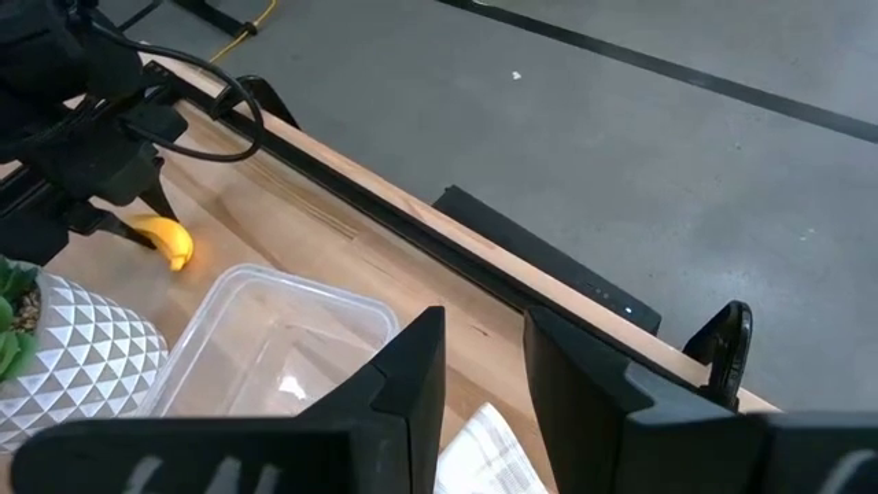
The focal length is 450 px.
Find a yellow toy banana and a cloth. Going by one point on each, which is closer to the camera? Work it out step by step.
Yellow toy banana: at (162, 231), depth ≈ 45.5 cm
Cloth: at (483, 467), depth ≈ 30.6 cm
Compare the depths: 30.6 < 45.5
Answer: cloth
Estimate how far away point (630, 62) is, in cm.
170.0
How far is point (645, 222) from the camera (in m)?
1.361
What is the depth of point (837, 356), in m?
1.100
